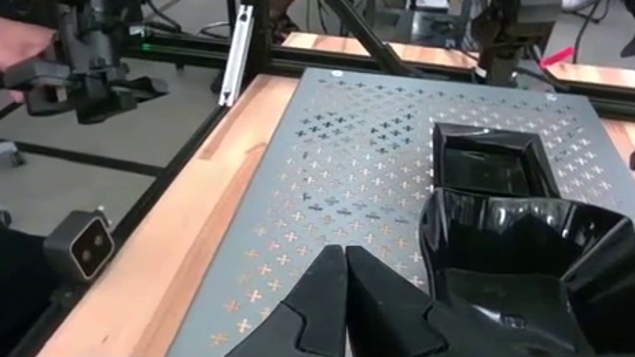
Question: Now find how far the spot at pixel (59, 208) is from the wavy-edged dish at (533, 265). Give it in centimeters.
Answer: approximately 184 cm

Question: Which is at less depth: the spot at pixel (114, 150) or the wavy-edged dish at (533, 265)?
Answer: the wavy-edged dish at (533, 265)

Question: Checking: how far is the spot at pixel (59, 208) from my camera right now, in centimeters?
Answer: approximately 168 cm

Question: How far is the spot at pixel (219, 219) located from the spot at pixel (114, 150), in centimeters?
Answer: approximately 176 cm

